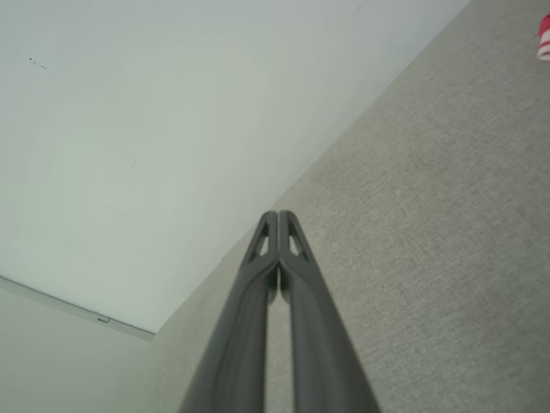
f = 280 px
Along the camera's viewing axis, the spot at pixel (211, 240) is 78.5 centimetres out.
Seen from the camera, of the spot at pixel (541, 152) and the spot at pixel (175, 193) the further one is the spot at pixel (175, 193).
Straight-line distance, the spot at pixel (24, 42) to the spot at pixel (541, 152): 77.7 centimetres.
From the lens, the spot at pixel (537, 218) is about 14.7 centimetres away.
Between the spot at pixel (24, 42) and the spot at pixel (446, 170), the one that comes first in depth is the spot at pixel (446, 170).
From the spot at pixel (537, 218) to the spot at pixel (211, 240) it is 71.8 centimetres.
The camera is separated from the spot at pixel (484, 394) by 13.0 centimetres.
